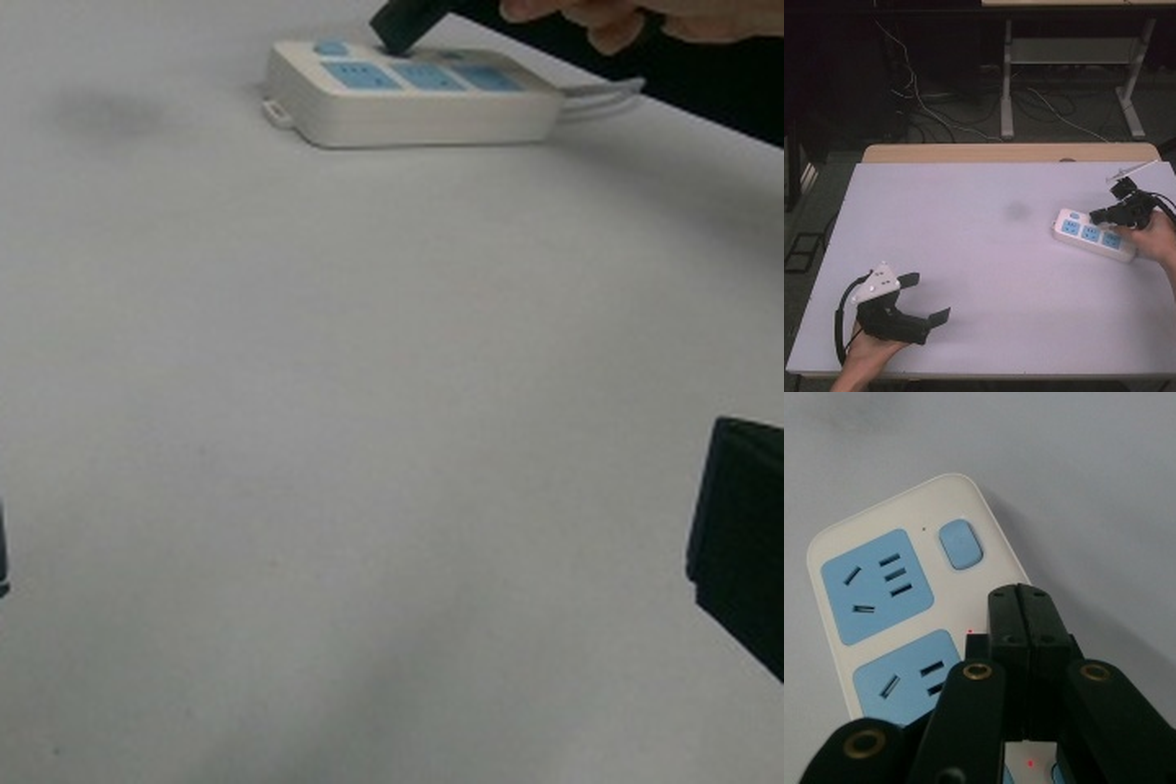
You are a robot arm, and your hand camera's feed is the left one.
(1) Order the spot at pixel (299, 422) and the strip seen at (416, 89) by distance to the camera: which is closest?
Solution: the spot at pixel (299, 422)
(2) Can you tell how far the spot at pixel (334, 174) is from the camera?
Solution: roughly 336 millimetres
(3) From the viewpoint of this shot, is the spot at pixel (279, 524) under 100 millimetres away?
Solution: no
